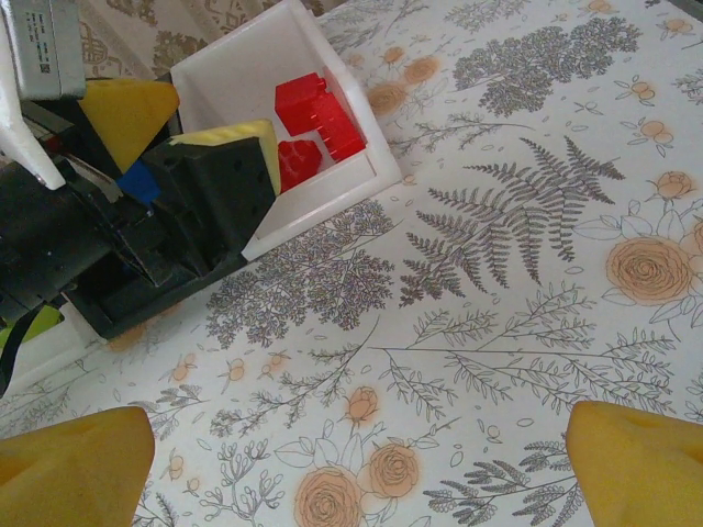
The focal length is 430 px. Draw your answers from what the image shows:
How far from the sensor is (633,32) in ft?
1.010

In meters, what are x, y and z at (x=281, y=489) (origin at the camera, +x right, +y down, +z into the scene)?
(-0.042, 0.129, 0.243)

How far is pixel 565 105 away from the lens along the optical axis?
0.979 feet

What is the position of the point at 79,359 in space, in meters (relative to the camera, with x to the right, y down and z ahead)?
(-0.224, 0.078, 0.346)

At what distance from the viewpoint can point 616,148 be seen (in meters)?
0.270

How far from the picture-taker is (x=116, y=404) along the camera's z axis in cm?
31.1

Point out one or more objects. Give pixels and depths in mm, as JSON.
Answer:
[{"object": "pale label", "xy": [42, 44], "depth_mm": 161}]

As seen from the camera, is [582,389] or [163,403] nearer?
[582,389]

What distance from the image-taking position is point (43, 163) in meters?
0.173

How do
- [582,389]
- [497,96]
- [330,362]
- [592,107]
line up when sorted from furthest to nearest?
[497,96] → [592,107] → [330,362] → [582,389]

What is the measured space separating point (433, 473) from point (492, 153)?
0.692ft

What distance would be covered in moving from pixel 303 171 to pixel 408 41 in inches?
6.67

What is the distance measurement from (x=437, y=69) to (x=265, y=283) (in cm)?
22.8

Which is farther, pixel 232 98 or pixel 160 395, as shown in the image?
pixel 232 98

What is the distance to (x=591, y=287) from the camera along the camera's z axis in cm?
23.6

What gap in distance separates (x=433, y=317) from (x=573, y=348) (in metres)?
0.078

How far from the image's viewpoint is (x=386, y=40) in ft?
1.321

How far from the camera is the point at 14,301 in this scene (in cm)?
18.1
